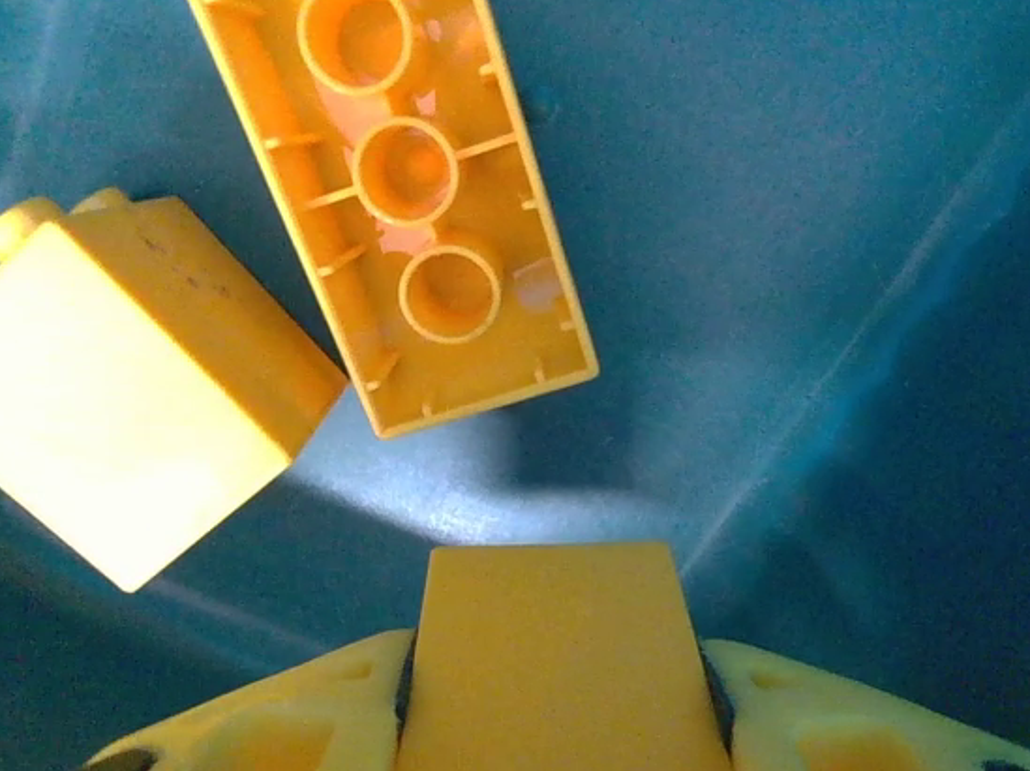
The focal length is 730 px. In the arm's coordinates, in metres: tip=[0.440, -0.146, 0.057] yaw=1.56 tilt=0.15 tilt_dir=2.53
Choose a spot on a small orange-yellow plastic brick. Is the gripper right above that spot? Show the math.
Small orange-yellow plastic brick: pixel (546, 644)
Spot straight below the gripper: (547, 524)
Error right in the image ≈ -0.003 m
Error up in the image ≈ 0.011 m, after correcting for the viewing angle (in raw pixels, the point is below the landing spot)
Image right, in the arm's axes = (cos(yaw), sin(yaw)) = (cos(1.56), sin(1.56)) = (0.011, 1.000)
Image up, in the arm's axes = (-sin(yaw), cos(yaw)) = (-1.000, 0.011)
Move = error right × image right + error up × image up = -0.003 × (0.011, 1.000) + 0.011 × (-1.000, 0.011) = (-0.011, -0.003) m
Target = tip + move = (0.440, -0.146) + (-0.011, -0.003) = (0.429, -0.149) m
Distance to move = √((-0.011)² + (-0.003)²) = 0.011 m
Lined up (within 0.02 m)? 0.011 < 0.02, so yes
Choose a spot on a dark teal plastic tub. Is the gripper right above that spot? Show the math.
Dark teal plastic tub: pixel (856, 244)
Spot straight below the gripper: (547, 524)
Error right in the image ≈ 0.048 m
Error up in the image ≈ 0.050 m
Image right, in the arm's axes = (cos(yaw), sin(yaw)) = (cos(1.56), sin(1.56)) = (0.011, 1.000)
Image up, in the arm's axes = (-sin(yaw), cos(yaw)) = (-1.000, 0.011)
Move = error right × image right + error up × image up = 0.048 × (0.011, 1.000) + 0.050 × (-1.000, 0.011) = (-0.049, 0.049) m
Target = tip + move = (0.440, -0.146) + (-0.049, 0.049) = (0.391, -0.097) m
Distance to move = √((-0.049)² + 0.049²) = 0.069 m
Lined up (within 0.02 m)? 0.069 ≥ 0.02, so no
